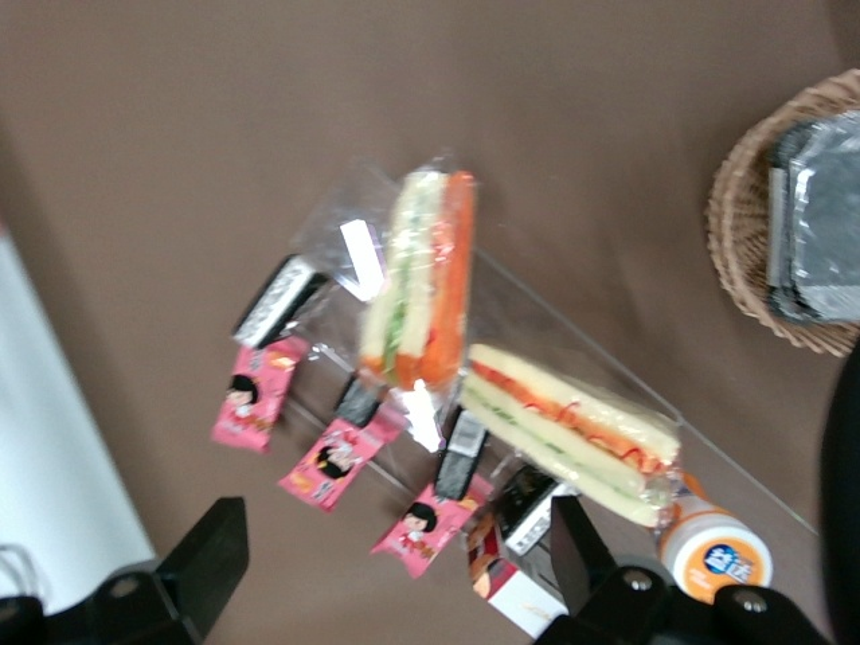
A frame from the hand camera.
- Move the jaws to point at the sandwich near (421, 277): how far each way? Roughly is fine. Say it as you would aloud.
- zero centimetres to the right, six centimetres up
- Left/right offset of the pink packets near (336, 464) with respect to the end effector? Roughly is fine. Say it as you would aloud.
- eight centimetres to the left
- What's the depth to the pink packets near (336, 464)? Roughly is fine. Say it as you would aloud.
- forty-seven centimetres
